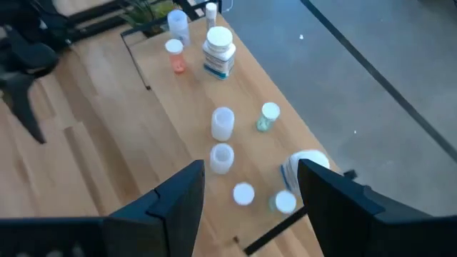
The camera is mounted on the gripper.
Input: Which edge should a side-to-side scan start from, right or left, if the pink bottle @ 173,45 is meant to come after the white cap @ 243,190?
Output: right
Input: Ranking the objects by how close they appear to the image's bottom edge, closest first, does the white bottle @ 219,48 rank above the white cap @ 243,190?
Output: no
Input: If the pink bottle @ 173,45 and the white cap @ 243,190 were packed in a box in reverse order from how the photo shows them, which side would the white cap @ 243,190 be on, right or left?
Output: left
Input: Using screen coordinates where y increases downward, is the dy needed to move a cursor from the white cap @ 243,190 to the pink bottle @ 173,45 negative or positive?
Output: negative
